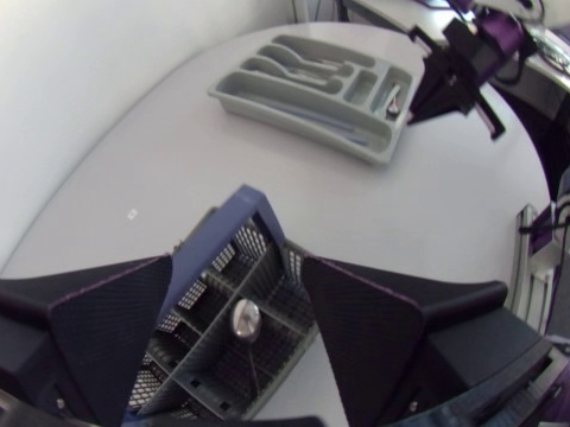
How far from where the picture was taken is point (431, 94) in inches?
10.07

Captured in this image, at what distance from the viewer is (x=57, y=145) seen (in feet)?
1.44

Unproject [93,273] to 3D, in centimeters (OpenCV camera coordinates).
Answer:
(-5.3, 1.8, 6.1)

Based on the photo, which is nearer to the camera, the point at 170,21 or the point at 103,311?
the point at 103,311

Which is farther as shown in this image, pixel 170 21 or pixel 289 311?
pixel 170 21

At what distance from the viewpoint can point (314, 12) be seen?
1.06 metres

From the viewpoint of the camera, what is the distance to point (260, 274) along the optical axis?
246mm

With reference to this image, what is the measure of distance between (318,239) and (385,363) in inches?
12.22

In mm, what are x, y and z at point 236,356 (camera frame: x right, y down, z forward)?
(-51, 172, 287)

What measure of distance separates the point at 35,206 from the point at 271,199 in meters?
0.56

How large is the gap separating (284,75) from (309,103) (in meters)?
0.11

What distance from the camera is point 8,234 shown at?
0.38 meters

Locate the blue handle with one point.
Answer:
(223, 237)

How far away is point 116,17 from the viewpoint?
41.8 centimetres

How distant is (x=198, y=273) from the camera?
13.3 cm

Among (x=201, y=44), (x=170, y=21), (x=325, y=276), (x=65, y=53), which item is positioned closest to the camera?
(x=325, y=276)

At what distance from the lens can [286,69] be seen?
55.8 cm

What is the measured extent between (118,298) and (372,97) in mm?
483
